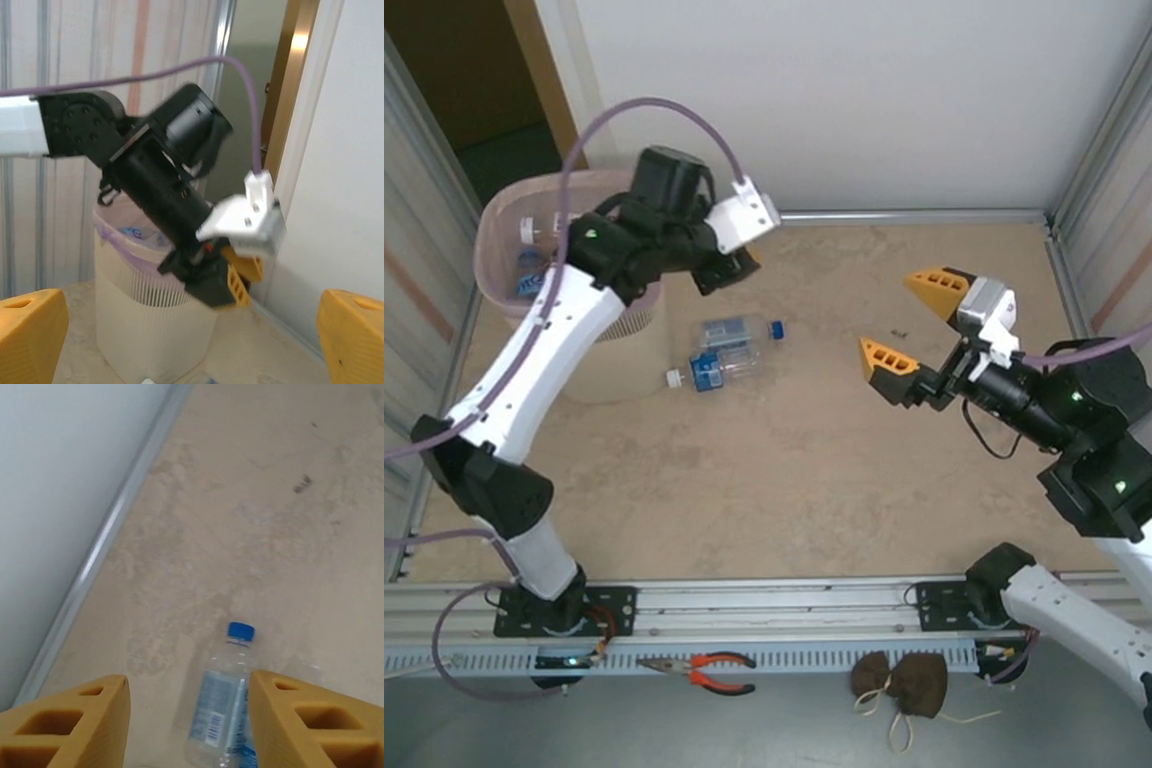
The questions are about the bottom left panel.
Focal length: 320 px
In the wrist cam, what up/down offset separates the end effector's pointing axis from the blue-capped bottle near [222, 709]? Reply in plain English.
The up/down offset of the blue-capped bottle near [222, 709] from the tool axis, in the gripper frame, is 8.5 inches down.
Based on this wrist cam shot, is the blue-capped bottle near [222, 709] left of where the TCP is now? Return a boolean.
False
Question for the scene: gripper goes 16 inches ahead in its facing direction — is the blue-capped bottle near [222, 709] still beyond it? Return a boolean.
False
